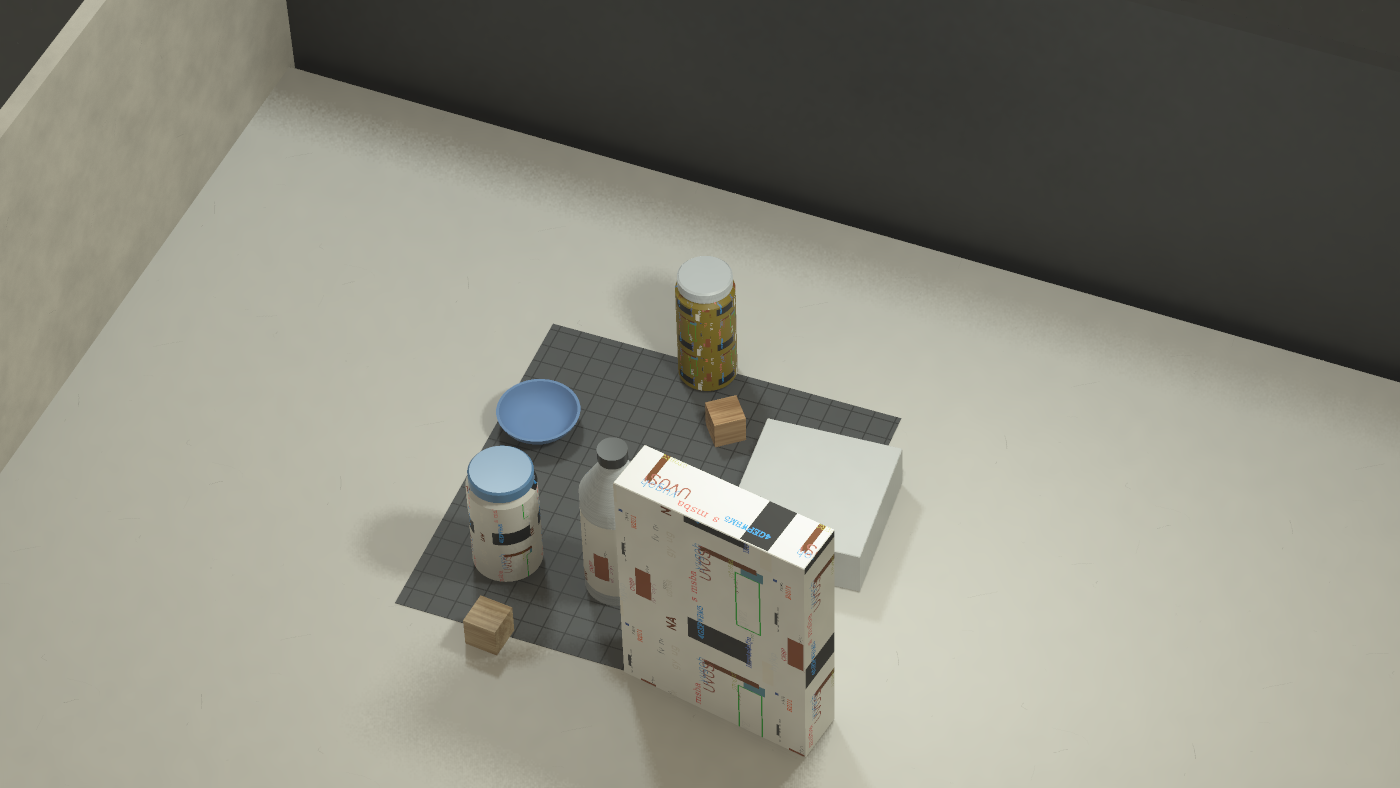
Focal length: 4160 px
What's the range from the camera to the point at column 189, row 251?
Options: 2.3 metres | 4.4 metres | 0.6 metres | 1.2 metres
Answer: 4.4 metres
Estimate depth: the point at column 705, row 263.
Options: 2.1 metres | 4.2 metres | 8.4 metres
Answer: 4.2 metres
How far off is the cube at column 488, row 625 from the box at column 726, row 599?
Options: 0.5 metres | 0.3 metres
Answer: 0.3 metres
